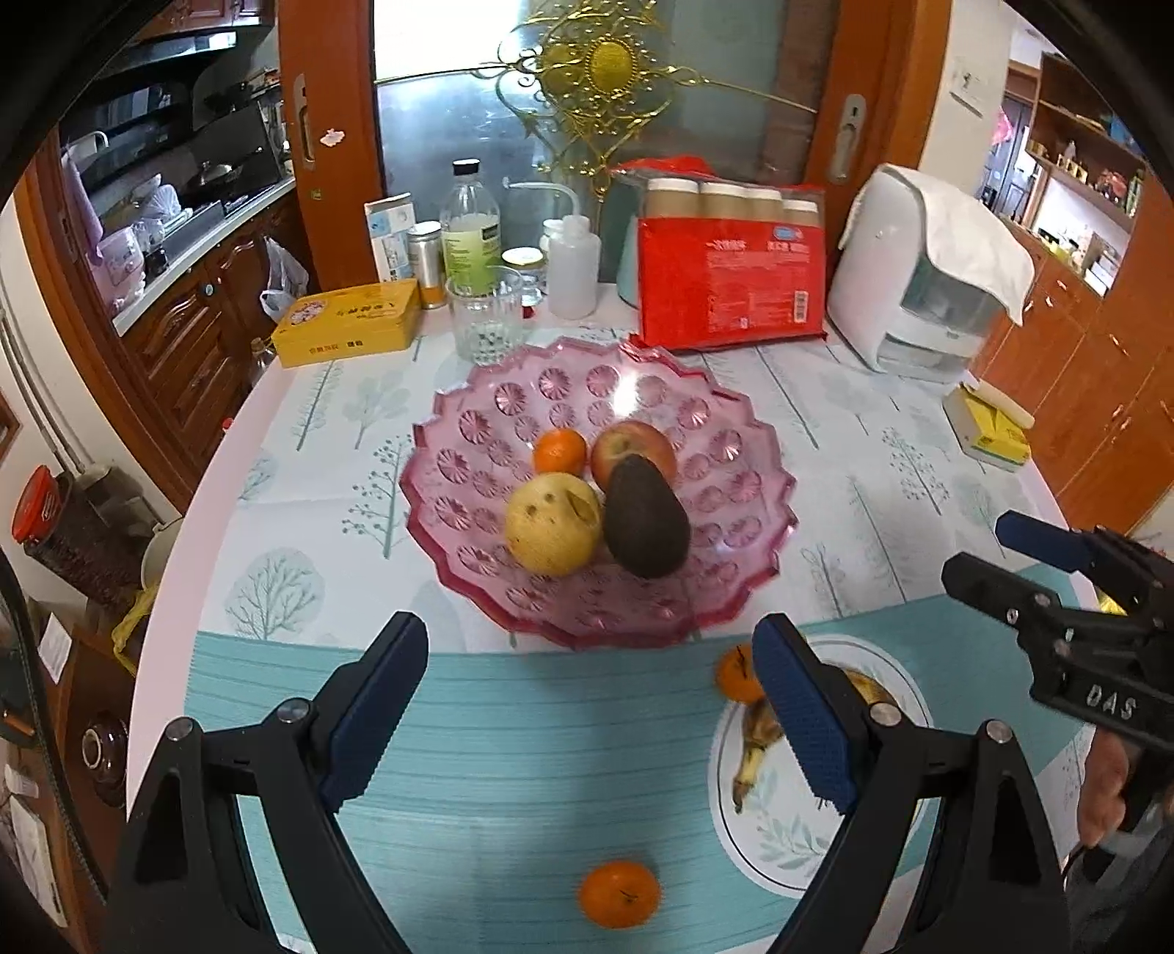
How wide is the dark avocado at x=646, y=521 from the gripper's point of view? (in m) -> Around 0.054 metres
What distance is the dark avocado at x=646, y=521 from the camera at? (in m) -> Around 0.281 metres
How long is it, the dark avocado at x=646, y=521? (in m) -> Around 0.076 metres
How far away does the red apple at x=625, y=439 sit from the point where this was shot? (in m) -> Around 0.332 metres
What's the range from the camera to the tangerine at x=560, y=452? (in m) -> Around 0.342 metres
